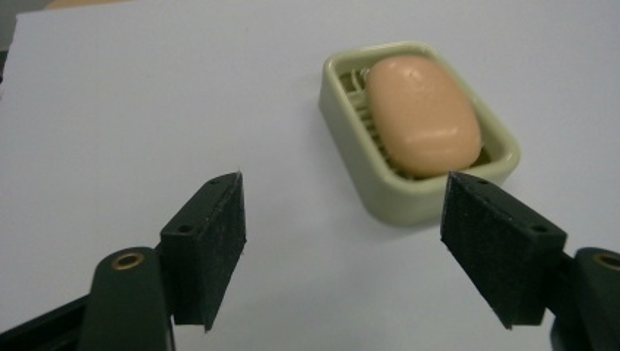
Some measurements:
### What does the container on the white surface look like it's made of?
It seems to be made of plastic.

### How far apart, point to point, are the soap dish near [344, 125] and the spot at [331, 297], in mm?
97 mm

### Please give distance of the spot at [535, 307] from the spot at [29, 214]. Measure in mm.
235 mm

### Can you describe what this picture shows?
A bar of peach-coloured soap rests in a pale green soap dish on a white surface, with two black gripper fingers in the foreground.

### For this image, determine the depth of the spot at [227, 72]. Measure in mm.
256 mm

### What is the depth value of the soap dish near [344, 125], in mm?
191 mm

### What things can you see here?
Soap bar, soap dish, white surface, black gripper fingers

